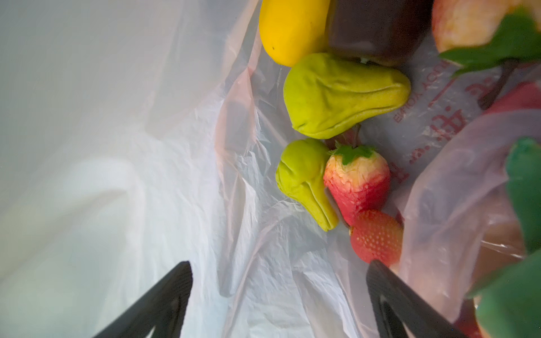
What's the strawberry at x=357, y=174's width?

About 4.8 cm across.

If I'm looking through this camera, how far away is the strawberry at x=357, y=174?

Estimated at 14.3 cm.

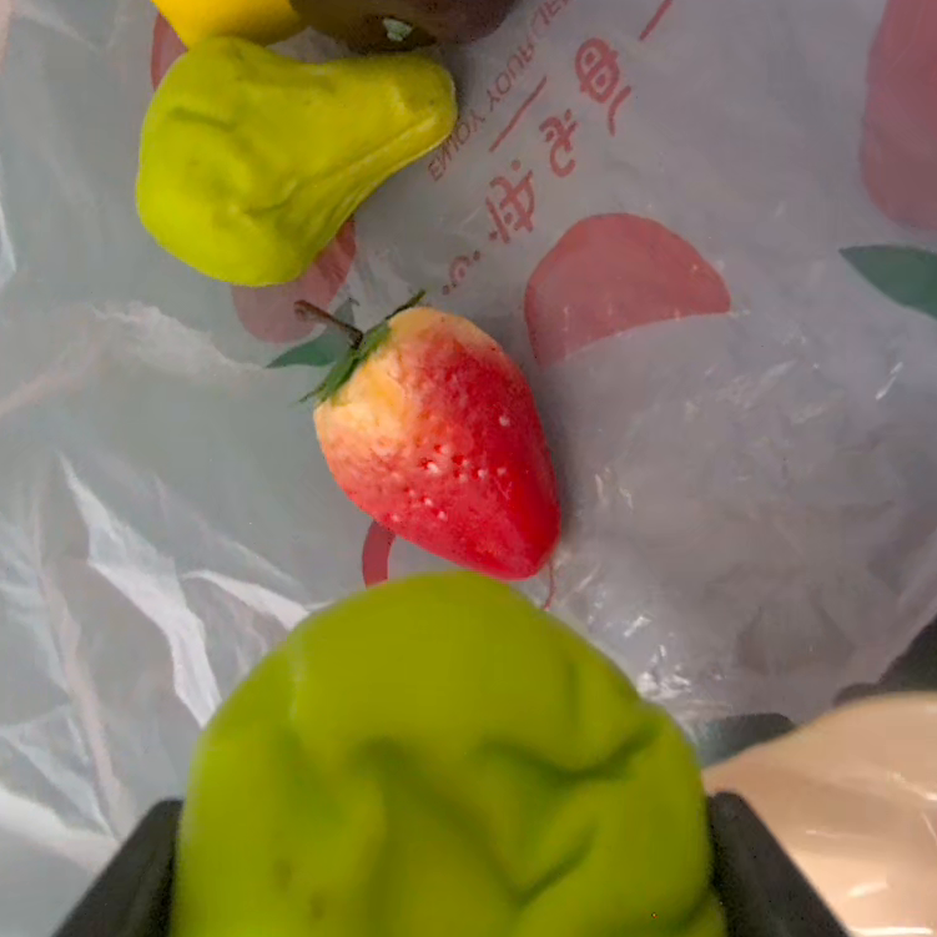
What's the knobbly green fruit at x=270, y=139's width?

About 6.8 cm across.

If I'm looking through this camera, how far away is the knobbly green fruit at x=270, y=139?

Estimated at 22.4 cm.

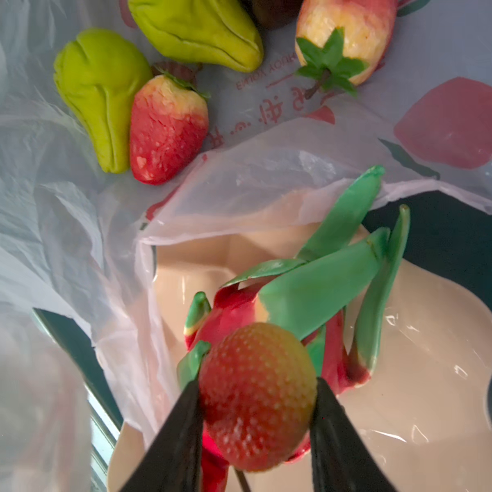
If I'm looking through this camera, how far away is the strawberry at x=169, y=121?

Estimated at 19.1 cm.

